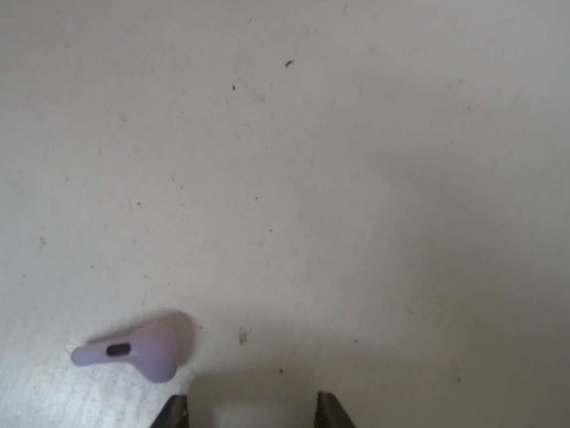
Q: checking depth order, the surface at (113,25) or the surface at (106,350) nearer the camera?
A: surface at (106,350)
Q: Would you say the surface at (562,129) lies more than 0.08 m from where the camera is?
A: yes
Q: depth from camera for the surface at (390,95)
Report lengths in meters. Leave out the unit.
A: 0.119
